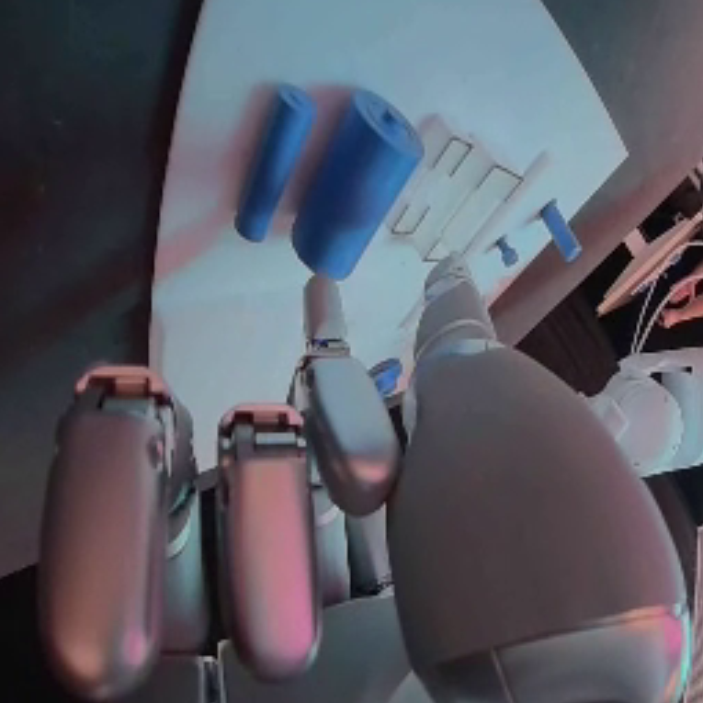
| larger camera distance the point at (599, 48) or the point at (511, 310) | the point at (511, 310) |
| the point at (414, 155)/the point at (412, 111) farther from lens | the point at (412, 111) |
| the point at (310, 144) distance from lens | 0.146 m |
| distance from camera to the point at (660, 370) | 0.320 m |
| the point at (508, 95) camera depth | 0.169 m |
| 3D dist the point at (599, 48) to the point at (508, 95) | 0.077 m |
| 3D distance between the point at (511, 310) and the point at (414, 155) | 0.470 m |
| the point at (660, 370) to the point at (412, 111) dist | 0.371 m |
